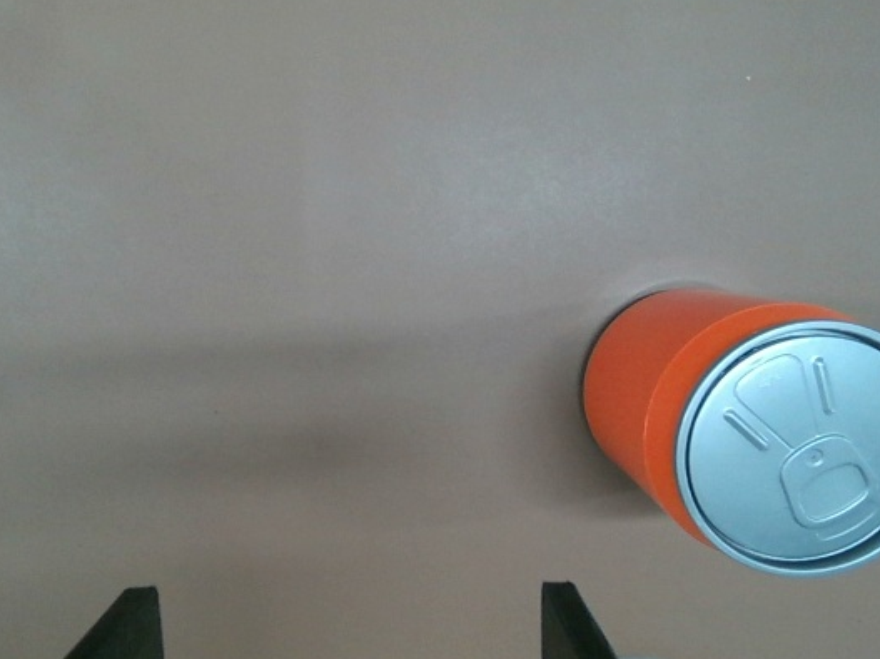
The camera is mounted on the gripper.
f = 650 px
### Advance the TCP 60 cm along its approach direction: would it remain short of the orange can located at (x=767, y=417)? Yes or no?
no

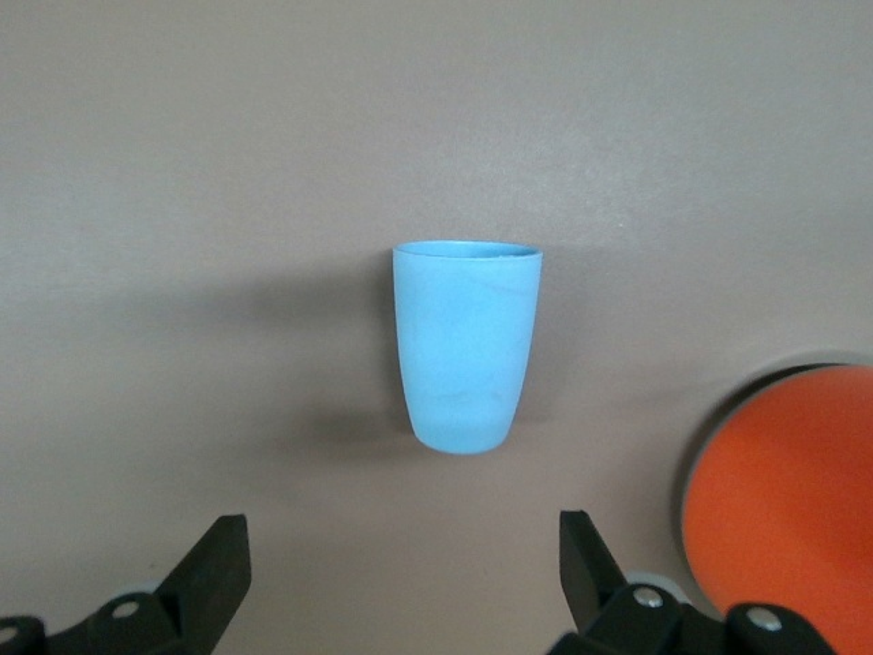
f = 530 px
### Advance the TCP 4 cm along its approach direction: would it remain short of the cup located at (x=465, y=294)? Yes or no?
yes

